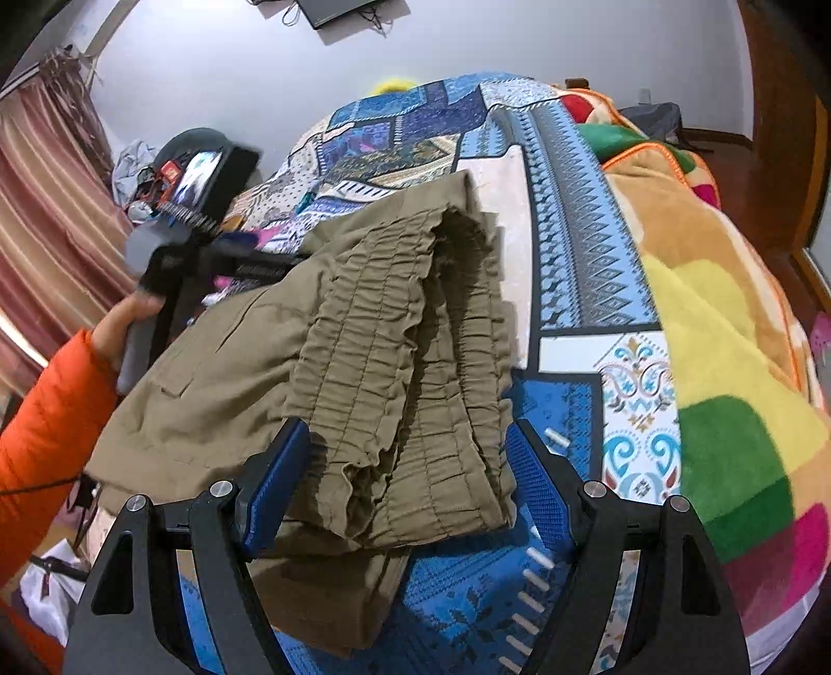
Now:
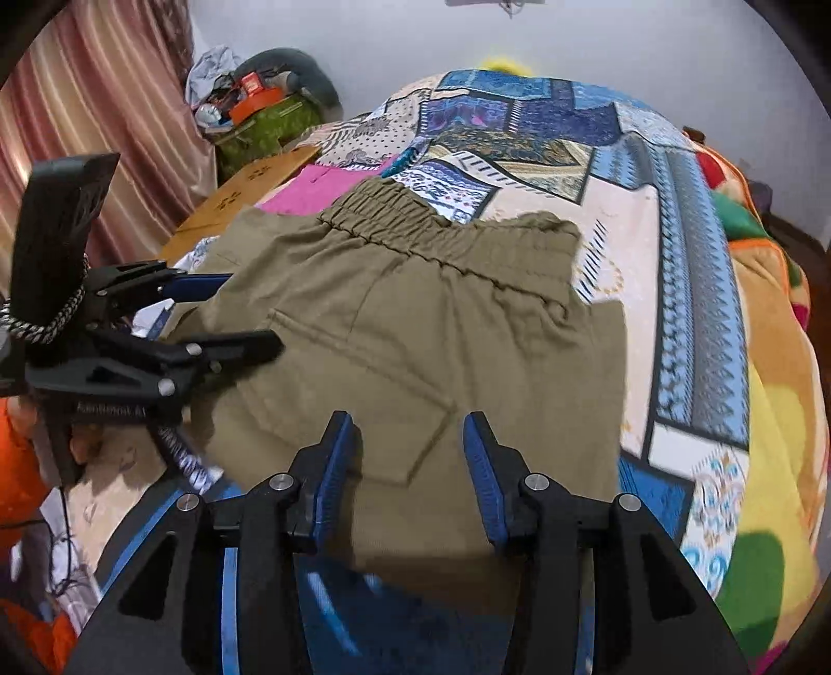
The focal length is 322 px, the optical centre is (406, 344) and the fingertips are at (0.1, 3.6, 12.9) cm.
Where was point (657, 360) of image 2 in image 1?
[535, 286]
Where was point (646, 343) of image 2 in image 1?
[523, 276]
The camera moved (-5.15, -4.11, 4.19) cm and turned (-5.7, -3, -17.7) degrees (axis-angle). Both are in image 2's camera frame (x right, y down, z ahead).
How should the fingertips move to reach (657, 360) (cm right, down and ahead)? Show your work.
Same point in image 1: (535, 286)
Lens distortion: too large to triangulate
Depth: about 16.7 cm
Right of the camera: about 16.8 cm
Down from the camera: about 1.1 cm
From the fingertips = (right, down, depth) - fingertips = (16.8, 1.1, 16.7) - (0.1, 3.6, 12.9) = (16.7, -2.5, 3.8) cm
Between the fingers? no
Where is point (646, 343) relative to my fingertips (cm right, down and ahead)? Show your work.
Same point in image 1: (523, 276)
Lens distortion: too large to triangulate
Depth: about 17.7 cm
Right of the camera: about 16.6 cm
Down from the camera: about -0.1 cm
From the fingertips = (right, down, depth) - fingertips = (16.6, -0.1, 17.7) - (0.1, 3.6, 12.9) = (16.5, -3.7, 4.8) cm
Between the fingers? no
